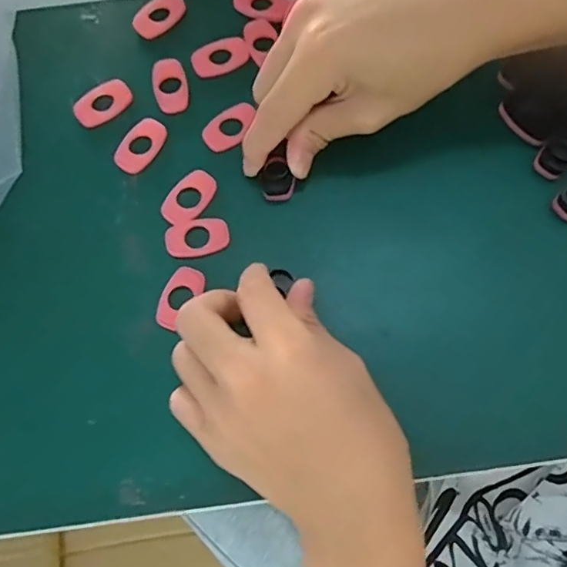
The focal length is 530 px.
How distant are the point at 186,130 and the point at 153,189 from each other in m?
0.039

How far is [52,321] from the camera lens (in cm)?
27.2

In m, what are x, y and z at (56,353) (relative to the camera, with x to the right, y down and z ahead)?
(-0.115, 0.035, 0.269)

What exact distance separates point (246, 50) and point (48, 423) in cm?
22.8

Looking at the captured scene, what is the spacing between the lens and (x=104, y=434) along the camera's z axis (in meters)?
0.255

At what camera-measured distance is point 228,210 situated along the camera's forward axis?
0.920 feet

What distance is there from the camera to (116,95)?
11.77 inches

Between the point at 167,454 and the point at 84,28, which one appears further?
the point at 84,28

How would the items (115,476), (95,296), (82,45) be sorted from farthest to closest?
(82,45)
(95,296)
(115,476)

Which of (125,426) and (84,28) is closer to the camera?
(125,426)

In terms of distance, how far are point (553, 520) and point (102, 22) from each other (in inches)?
16.55

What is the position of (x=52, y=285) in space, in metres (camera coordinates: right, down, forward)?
(-0.120, 0.001, 0.275)

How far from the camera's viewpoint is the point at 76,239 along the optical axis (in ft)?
0.923

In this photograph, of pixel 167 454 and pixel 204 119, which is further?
pixel 204 119

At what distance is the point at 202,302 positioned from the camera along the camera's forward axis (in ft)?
0.760

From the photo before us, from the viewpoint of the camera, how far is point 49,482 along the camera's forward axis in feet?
0.809

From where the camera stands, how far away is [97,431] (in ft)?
0.839

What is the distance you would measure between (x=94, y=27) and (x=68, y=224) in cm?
12.5

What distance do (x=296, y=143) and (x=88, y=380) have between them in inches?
6.23

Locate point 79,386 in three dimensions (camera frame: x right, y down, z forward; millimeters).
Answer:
(-101, 51, 264)

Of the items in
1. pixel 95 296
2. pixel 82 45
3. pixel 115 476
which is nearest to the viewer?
pixel 115 476

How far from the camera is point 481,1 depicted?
0.227m

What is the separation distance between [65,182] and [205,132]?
0.080 meters
